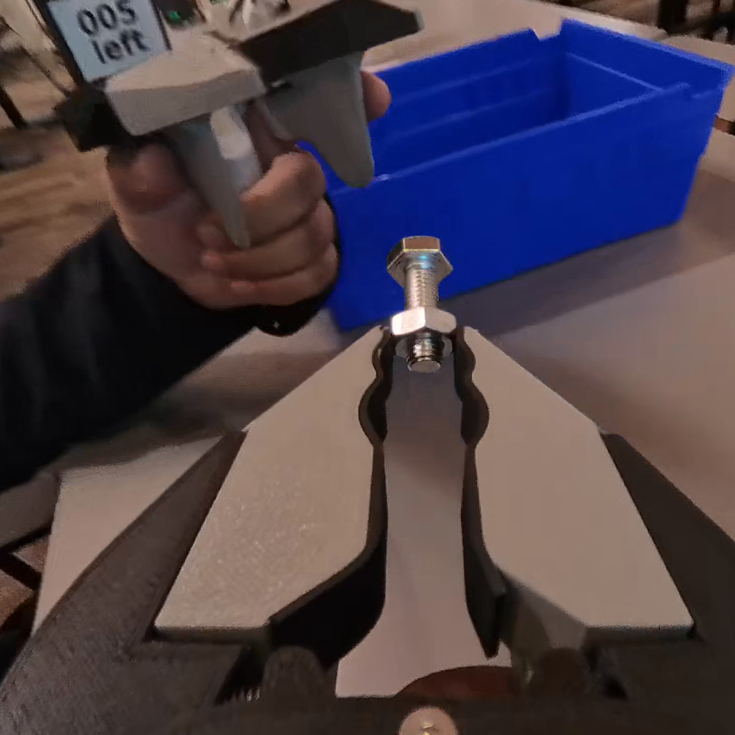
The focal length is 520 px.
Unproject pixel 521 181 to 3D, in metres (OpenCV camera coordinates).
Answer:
(0.097, -0.113, 0.315)

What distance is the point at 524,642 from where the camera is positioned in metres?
0.067

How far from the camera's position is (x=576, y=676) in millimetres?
55

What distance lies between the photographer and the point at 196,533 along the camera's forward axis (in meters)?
0.078

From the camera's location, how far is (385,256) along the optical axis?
33.0 centimetres

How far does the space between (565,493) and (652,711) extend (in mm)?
32

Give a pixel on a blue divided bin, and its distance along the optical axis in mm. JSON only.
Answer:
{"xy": [545, 156], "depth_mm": 304}

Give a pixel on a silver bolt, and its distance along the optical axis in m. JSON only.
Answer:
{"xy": [419, 273], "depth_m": 0.146}

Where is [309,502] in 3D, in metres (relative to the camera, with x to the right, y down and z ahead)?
(-0.008, 0.021, 0.081)

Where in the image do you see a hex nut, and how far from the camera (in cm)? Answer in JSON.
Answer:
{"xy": [420, 322], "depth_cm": 13.3}

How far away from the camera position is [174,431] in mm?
339

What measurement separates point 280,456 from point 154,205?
0.558 ft

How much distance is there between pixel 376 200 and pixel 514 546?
0.854 feet

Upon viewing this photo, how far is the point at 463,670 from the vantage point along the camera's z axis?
19.4cm

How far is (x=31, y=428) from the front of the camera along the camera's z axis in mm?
334

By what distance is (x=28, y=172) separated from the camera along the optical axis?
3.621 meters
